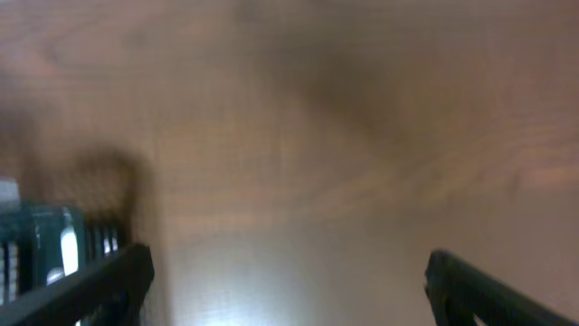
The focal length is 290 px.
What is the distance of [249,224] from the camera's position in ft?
1.044

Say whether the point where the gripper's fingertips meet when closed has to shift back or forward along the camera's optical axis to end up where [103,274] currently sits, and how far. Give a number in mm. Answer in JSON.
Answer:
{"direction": "back", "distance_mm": 21}

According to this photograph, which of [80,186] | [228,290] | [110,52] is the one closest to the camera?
[228,290]

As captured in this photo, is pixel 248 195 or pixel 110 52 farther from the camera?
pixel 110 52

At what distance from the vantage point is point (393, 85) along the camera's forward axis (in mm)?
337

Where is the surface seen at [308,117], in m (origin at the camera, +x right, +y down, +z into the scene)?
(0.025, -0.051, 0.334)

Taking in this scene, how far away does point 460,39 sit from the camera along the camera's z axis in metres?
0.343

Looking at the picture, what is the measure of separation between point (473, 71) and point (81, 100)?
0.461 meters

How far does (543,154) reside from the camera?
32.0cm

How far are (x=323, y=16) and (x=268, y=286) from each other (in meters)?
0.316

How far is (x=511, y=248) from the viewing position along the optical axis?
0.306 m

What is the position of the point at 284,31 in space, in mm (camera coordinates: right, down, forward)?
(-3, -157, 352)

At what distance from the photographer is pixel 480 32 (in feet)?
1.128

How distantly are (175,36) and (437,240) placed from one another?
14.94 inches

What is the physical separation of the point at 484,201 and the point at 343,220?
15.4 centimetres

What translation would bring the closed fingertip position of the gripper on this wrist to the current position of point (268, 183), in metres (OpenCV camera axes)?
(-0.020, -0.011, 0.230)

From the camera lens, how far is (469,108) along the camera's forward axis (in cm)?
33.0

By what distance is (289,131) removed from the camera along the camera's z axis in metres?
0.333

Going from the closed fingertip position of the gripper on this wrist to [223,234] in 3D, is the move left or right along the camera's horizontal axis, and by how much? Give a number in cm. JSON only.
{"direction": "left", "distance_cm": 6.9}

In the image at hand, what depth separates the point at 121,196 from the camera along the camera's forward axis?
0.327 metres

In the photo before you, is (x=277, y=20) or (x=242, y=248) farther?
(x=277, y=20)

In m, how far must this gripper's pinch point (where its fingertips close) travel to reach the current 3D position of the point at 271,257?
0.228

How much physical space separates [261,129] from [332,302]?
0.199 m

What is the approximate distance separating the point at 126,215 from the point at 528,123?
461mm

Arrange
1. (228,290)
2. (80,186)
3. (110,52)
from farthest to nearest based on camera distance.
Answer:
(110,52) → (80,186) → (228,290)

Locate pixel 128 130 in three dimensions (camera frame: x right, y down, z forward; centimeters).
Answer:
(-18.3, -3.6, 33.9)
